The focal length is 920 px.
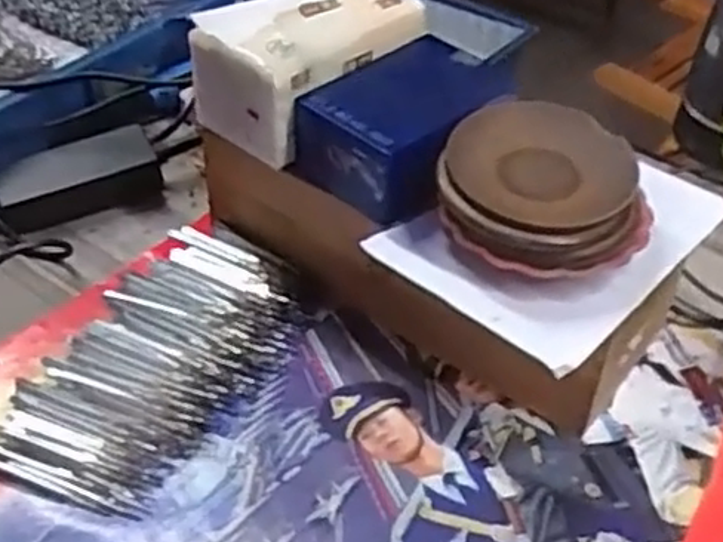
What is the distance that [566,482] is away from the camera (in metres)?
0.582

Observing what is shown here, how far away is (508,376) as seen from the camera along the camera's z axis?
24.75 inches

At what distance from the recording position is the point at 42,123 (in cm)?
76.9

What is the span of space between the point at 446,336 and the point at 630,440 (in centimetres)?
13.8

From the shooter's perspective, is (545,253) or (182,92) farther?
(182,92)

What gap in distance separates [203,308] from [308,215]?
99mm

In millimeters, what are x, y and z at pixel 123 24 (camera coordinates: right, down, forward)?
(-226, -235, 871)

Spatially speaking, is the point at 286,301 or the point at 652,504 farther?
the point at 286,301

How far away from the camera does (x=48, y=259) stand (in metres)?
0.701

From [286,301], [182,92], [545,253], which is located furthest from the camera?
[182,92]

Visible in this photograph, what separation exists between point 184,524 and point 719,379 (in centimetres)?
37.4

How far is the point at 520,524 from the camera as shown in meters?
0.558

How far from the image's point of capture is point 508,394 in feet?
2.063

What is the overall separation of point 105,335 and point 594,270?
0.320m

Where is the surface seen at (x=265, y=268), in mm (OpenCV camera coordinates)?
(-71, -2, 687)

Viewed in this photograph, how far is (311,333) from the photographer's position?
661 millimetres

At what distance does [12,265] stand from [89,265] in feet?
0.183

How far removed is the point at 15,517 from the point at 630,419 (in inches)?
15.39

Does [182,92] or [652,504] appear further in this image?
[182,92]

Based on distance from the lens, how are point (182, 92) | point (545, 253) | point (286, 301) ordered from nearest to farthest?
point (545, 253) → point (286, 301) → point (182, 92)

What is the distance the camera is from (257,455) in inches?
23.06

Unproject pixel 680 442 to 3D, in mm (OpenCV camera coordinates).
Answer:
(208, 112, 607)

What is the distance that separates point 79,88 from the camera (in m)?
0.767
